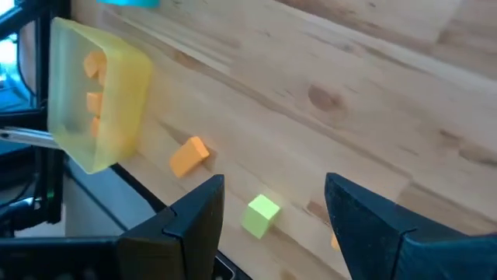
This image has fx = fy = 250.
Which direction, left or right in the image, do you nudge the green block at pixel (261, 211) to move it nearer the orange cube at pixel (95, 59)? left
If this photo is mirrored horizontally, which side of the orange cube at pixel (95, 59) will the green block at pixel (261, 211) be on, left or right? left
